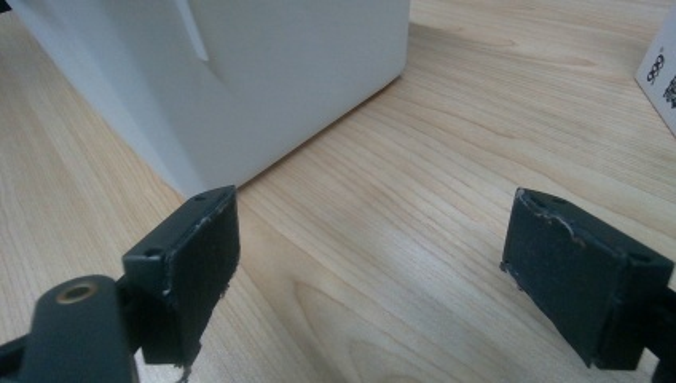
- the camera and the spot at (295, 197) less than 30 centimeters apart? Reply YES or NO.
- YES.
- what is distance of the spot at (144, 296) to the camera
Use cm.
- Approximately 6.5 centimeters.
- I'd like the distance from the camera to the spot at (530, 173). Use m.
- Roughly 0.160 meters.
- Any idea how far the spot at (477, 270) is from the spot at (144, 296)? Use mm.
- Estimated: 111 millimeters.
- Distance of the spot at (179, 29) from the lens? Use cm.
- The camera is 11.4 centimeters from the spot at (179, 29).
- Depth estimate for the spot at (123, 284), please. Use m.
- 0.065 meters or so.
